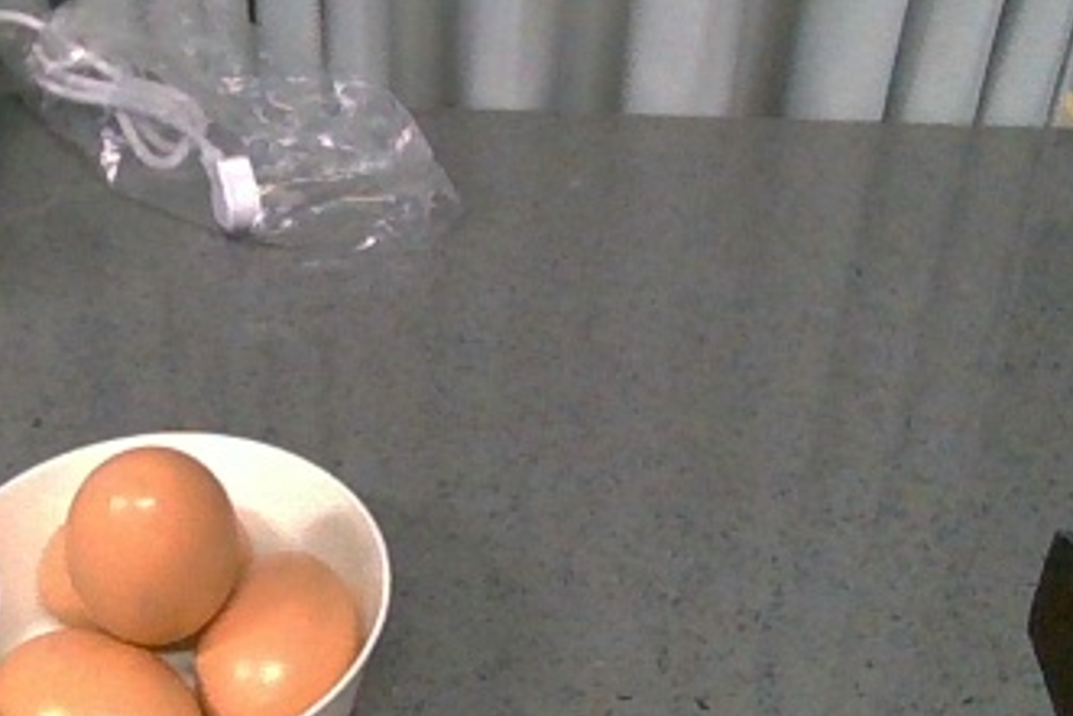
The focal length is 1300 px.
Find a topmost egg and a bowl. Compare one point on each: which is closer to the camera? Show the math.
Topmost egg: pixel (157, 549), depth ≈ 32.4 cm
Bowl: pixel (293, 503), depth ≈ 37.0 cm
Comparison: 32.4 < 37.0
Answer: topmost egg
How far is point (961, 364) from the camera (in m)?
0.492
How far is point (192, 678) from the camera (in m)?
0.335
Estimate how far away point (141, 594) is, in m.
0.326
